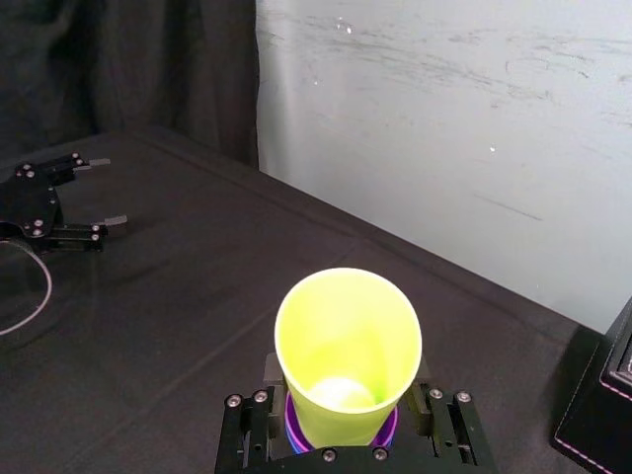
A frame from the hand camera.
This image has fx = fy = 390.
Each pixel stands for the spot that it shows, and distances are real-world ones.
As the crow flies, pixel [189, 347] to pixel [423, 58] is 58.5 cm.
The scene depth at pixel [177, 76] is 79.2 cm.
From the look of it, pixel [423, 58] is 65.5 cm from the camera.
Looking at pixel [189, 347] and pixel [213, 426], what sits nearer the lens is pixel [213, 426].
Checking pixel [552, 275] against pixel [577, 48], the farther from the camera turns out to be pixel [552, 275].
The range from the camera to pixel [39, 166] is 36.2 cm.
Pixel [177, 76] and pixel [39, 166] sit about 50.8 cm from each other.
